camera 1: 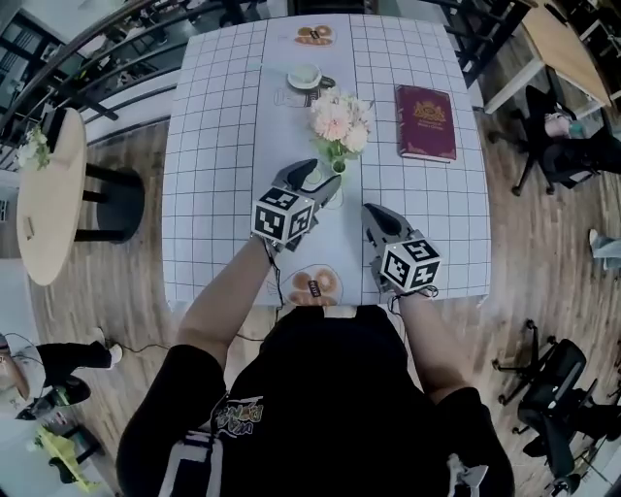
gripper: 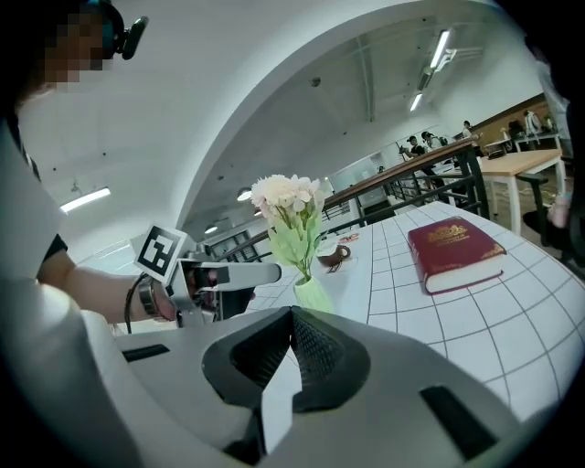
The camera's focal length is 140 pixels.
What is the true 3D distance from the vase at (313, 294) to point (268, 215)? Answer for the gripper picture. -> about 0.5 feet
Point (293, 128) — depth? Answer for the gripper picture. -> about 9.9 feet
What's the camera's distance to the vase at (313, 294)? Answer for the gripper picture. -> about 0.6 feet
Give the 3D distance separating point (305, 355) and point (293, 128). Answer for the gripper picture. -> about 13.4 feet
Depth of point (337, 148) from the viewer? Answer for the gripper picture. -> about 14.9 feet
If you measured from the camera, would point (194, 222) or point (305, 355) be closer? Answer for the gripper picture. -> point (305, 355)
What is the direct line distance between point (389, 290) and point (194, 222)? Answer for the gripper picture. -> about 18.5 feet
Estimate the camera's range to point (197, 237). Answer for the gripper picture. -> about 14.5 feet
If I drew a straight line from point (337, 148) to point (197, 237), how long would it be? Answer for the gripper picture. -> about 19.9 feet
